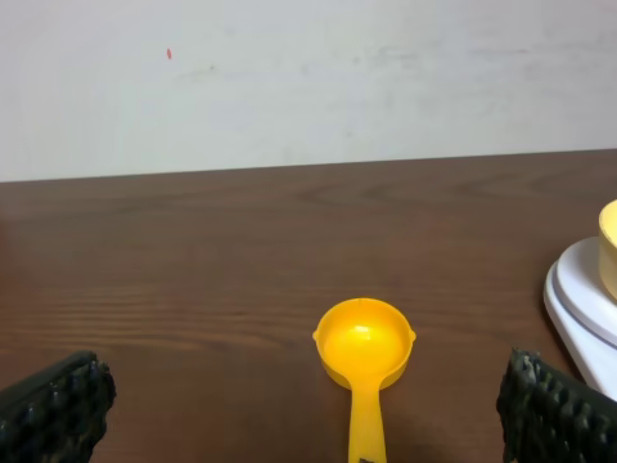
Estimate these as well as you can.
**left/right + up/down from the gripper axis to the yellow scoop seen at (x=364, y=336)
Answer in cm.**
right by 4.2 cm, down by 13.3 cm

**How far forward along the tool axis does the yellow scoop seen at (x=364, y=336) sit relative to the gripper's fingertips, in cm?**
about 17.4 cm

